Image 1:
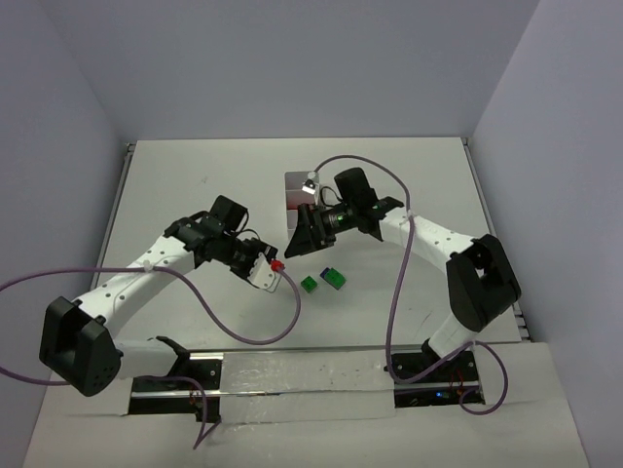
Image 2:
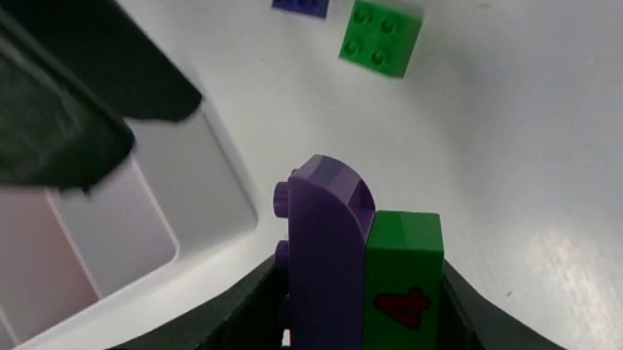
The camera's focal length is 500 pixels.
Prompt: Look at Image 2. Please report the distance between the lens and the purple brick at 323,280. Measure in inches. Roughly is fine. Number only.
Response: 5

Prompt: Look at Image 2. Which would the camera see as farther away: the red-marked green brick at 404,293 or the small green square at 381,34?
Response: small green square

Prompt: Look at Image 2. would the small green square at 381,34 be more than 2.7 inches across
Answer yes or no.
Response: No

